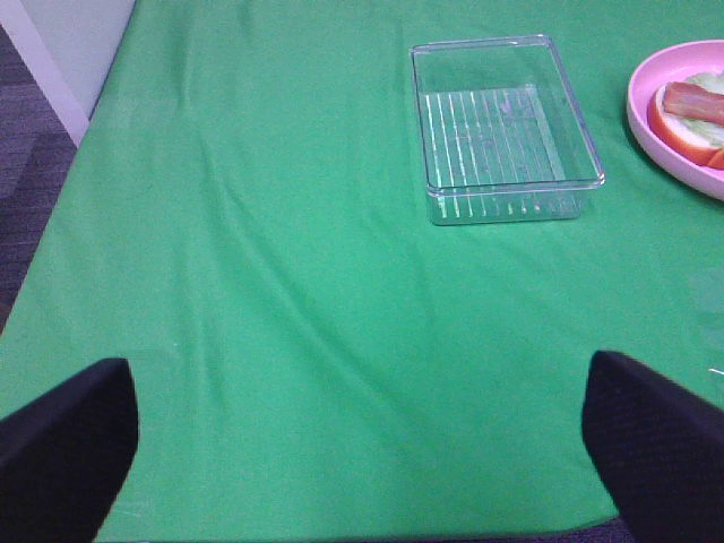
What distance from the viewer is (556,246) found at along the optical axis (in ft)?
1.446

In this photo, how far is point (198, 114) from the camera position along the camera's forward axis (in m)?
0.563

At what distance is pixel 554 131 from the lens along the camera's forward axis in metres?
0.515

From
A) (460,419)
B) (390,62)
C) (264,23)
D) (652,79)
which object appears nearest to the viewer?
(460,419)

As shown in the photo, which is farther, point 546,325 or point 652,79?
point 652,79

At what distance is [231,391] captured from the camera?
14.96 inches

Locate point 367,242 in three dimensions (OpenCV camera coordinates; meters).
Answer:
(0.006, -0.003, 0.452)

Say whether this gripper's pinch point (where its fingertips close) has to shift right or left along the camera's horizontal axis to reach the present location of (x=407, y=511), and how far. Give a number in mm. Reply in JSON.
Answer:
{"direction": "right", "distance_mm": 28}

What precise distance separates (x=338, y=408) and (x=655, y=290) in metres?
0.246

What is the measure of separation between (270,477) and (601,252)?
29.2 centimetres

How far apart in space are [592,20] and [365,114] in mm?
290

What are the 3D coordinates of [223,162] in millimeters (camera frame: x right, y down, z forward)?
(-127, -78, 519)

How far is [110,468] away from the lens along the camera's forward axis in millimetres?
108

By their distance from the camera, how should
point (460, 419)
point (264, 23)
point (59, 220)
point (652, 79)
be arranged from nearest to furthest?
point (460, 419) → point (59, 220) → point (652, 79) → point (264, 23)

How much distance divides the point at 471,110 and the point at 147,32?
1.290 feet

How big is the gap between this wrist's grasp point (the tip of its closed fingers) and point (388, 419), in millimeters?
256

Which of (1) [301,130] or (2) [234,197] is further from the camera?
(1) [301,130]

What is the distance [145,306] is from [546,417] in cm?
29.7

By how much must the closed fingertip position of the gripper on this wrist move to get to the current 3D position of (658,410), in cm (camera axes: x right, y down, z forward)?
(5.1, -0.4, -2.5)

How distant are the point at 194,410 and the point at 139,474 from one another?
0.158 ft

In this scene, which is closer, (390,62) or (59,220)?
(59,220)

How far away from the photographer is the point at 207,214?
18.90 inches

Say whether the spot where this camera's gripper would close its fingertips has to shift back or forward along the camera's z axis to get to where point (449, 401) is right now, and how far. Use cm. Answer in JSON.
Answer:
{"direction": "forward", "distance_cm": 24.8}

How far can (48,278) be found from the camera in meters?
0.447

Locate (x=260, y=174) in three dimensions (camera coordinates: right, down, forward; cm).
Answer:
(-9.0, -6.5, 50.7)

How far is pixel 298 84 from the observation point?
58.5 centimetres

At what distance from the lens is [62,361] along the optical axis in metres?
0.401
